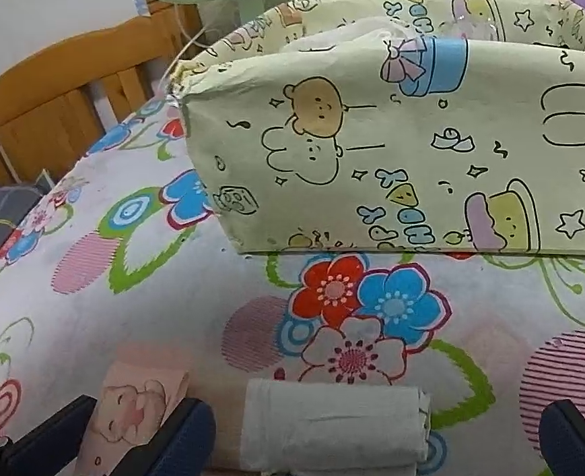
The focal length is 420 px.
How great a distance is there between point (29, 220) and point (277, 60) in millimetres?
323

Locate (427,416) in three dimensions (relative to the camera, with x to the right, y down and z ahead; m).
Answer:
(0.040, 0.054, 0.113)

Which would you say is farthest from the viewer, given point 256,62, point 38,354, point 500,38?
point 500,38

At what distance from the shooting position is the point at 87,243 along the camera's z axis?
0.898ft

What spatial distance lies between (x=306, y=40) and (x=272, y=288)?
13.1 centimetres

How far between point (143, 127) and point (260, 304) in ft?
1.069

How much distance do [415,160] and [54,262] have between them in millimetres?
257

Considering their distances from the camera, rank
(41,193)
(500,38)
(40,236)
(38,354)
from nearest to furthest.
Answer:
(38,354)
(500,38)
(40,236)
(41,193)

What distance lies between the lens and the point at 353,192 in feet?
0.540

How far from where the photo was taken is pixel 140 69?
2.291 feet

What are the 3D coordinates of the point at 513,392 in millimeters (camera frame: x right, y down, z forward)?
(76, 54, 122)

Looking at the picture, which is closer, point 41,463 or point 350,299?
point 41,463

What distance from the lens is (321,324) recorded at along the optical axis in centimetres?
16.9

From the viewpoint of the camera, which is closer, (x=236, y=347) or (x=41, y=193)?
(x=236, y=347)

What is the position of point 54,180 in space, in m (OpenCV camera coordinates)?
(-0.608, -0.158, 0.919)

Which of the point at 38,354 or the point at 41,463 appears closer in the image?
the point at 41,463

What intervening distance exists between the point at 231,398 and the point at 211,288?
76 mm

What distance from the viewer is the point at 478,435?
115 mm

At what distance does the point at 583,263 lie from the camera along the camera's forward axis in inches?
6.11

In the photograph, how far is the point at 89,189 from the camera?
342mm

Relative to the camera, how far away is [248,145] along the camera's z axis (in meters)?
0.160

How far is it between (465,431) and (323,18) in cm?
25.8

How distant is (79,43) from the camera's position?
668 mm
